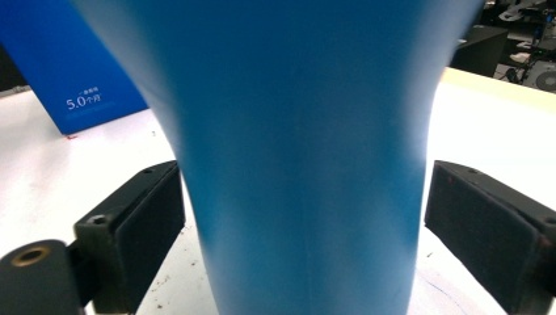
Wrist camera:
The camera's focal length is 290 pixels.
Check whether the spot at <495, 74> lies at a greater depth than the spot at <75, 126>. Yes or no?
Yes
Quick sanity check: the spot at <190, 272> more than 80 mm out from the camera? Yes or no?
Yes
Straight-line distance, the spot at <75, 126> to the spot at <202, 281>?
253 mm
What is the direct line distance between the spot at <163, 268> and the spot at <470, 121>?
259 mm
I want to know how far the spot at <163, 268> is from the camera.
160 mm
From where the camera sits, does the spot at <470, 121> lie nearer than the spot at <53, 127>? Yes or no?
Yes
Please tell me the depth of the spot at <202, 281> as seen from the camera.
152 mm
